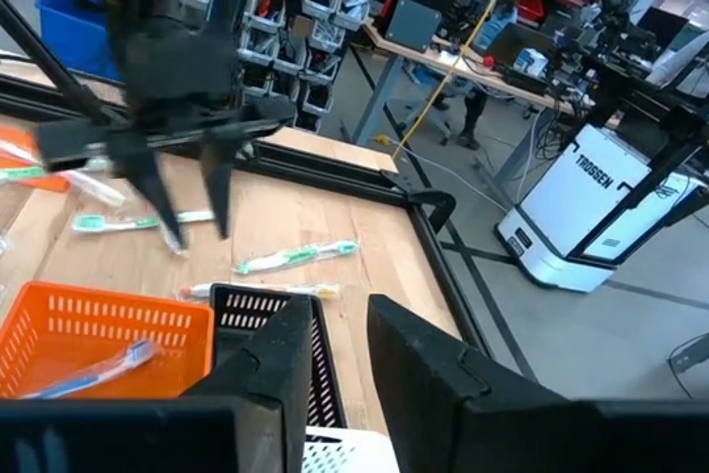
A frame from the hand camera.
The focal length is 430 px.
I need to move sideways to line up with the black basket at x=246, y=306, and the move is 60 mm left.
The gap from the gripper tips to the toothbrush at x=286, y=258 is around 432 mm.
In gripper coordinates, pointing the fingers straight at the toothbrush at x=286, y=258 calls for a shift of 23 mm left and 157 mm down.
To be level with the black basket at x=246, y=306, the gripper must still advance 272 mm.
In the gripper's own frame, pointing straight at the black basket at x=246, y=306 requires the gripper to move down.
